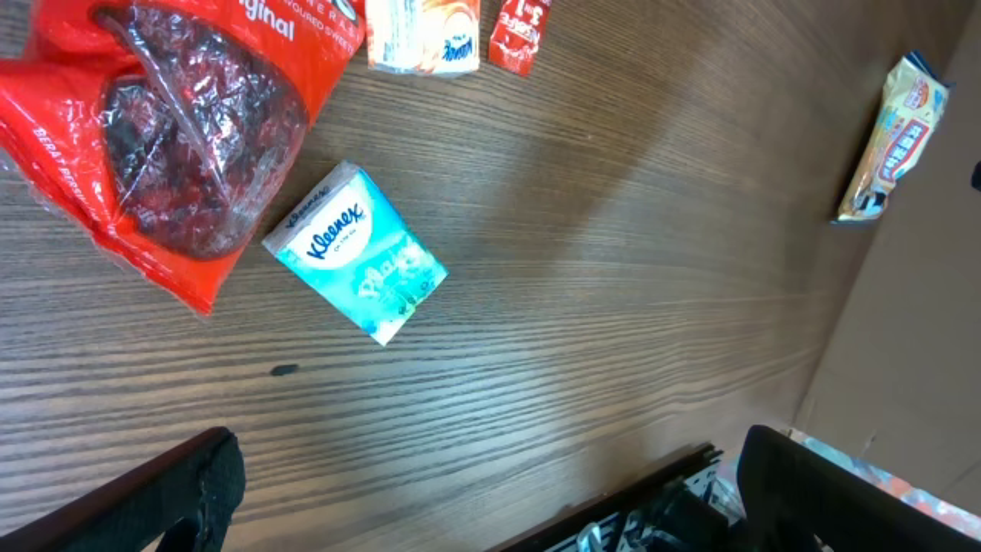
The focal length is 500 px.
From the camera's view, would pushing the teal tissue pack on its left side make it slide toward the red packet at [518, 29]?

Yes.

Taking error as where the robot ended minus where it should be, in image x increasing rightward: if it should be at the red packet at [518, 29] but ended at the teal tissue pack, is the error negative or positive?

Negative.

